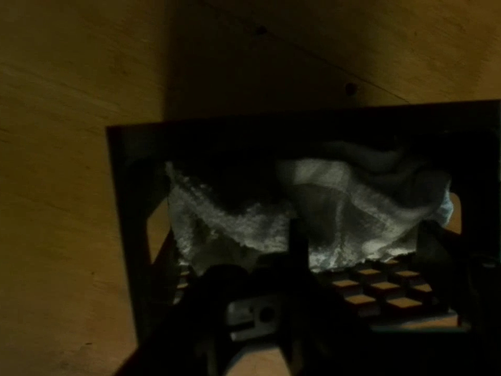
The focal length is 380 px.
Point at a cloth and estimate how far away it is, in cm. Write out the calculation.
Location: (364, 194)
Endpoints: (305, 158), (318, 271)
Size in the image = sqrt((318 - 305)^2 + (271 - 158)^2) = 114 px
Physical size ≈ 5.0 cm
Depth = focal length * physical size / size in the image = 380 * 5.0 / 114 = 16.7 cm
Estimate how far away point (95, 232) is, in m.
0.24
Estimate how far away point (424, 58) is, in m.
0.27
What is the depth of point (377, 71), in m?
0.26
